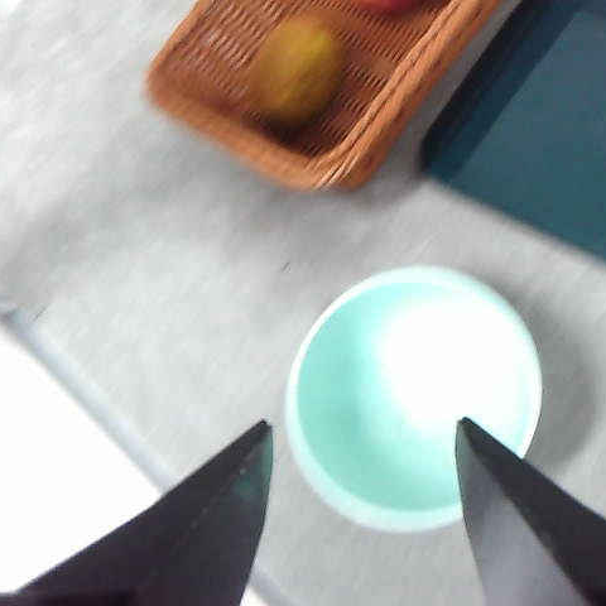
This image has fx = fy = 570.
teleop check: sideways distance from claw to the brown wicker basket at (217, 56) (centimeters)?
10.6 centimeters left
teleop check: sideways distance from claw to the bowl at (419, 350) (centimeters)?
3.3 centimeters right
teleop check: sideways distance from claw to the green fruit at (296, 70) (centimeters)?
4.1 centimeters left
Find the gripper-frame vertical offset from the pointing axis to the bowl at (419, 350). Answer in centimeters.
7.3 centimeters down
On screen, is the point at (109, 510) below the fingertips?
Yes
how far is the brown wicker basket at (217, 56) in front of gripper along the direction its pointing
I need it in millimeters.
354 millimeters
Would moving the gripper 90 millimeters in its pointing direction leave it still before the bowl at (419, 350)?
Yes
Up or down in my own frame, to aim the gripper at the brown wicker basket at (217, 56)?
Up
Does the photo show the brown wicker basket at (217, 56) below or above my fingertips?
Above
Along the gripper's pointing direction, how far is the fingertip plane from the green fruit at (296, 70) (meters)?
0.286 meters
